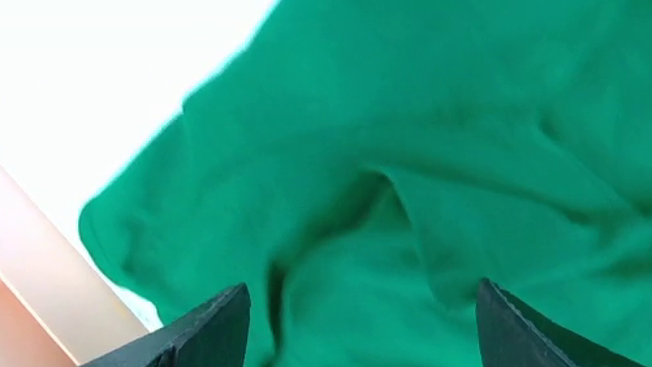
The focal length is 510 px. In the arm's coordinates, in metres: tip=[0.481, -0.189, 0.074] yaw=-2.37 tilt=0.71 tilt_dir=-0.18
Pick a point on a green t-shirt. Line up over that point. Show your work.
Green t-shirt: at (529, 104)
Going straight down, the gripper lands at: (418, 245)
Gap right in the picture ≈ 0.035 m
Gap up in the picture ≈ 0.052 m
Picture right, in the arm's axes = (cos(yaw), sin(yaw)) = (cos(-2.37), sin(-2.37)) = (-0.717, -0.697)
Picture up, in the arm's axes = (-sin(yaw), cos(yaw)) = (0.697, -0.717)
Move = gap right × picture right + gap up × picture up = 0.035 × (-0.717, -0.697) + 0.052 × (0.697, -0.717) = (0.011, -0.062) m
Target = tip + move = (0.481, -0.189) + (0.011, -0.062) = (0.492, -0.251) m
Length of the move = √(0.011² + (-0.062)²) = 0.063 m
Lined up before the move (within 0.02 m)? 0.063 ≥ 0.02, so no
